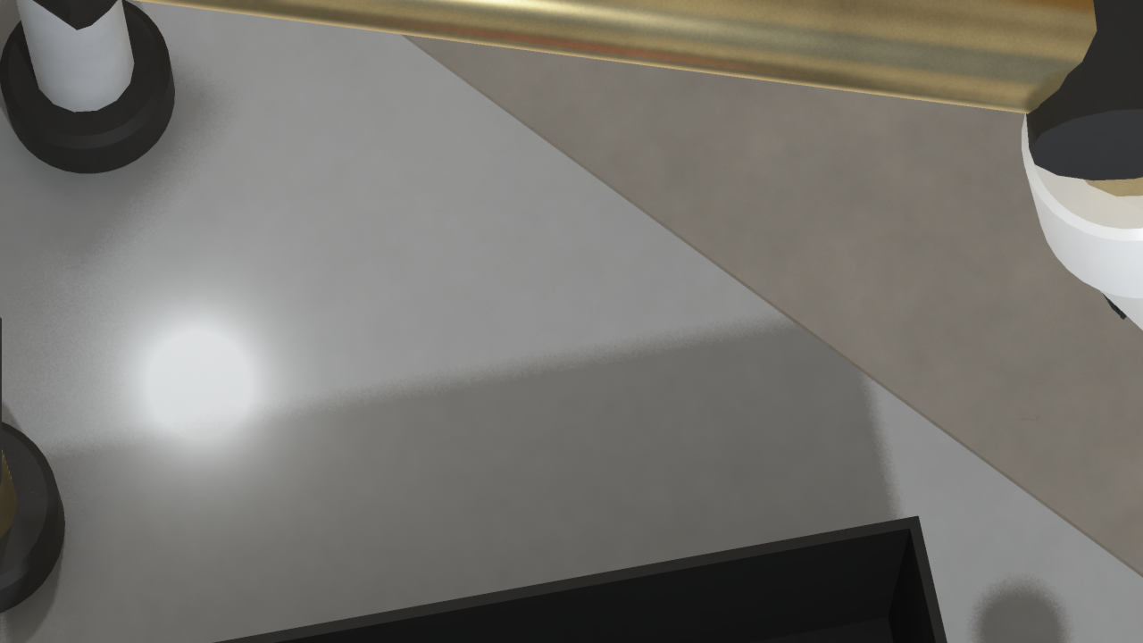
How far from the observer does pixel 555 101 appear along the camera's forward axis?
2.653 m

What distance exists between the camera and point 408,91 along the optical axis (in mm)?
1943

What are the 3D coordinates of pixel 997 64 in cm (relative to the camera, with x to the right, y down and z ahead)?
(13.1, -7.9, 142.8)

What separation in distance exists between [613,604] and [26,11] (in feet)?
1.074

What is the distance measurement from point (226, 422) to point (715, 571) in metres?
0.242

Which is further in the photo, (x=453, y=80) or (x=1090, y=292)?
(x=1090, y=292)

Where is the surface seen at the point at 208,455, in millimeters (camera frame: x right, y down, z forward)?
(-147, 54, 1887)

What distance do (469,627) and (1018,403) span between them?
2.883ft

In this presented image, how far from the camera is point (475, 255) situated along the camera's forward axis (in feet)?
6.291

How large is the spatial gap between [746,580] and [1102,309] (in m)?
0.873

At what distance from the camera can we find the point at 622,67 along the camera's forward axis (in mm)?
2660

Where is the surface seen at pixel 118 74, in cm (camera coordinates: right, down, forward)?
(-18.3, -10.0, 188.5)

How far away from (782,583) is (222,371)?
261 mm

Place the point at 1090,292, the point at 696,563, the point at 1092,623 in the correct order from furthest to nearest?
the point at 1090,292 → the point at 1092,623 → the point at 696,563

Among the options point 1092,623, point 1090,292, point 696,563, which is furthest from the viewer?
point 1090,292

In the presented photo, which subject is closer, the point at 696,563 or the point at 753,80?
the point at 696,563

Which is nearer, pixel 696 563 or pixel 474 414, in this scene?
pixel 696 563

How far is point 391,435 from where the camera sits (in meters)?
1.890

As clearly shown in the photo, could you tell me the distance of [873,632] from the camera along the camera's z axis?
73.22 inches

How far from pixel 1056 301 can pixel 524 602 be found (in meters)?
0.920

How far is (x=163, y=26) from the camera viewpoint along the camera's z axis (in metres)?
1.952

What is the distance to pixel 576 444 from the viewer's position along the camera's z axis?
1.890m

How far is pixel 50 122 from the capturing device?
1899 millimetres
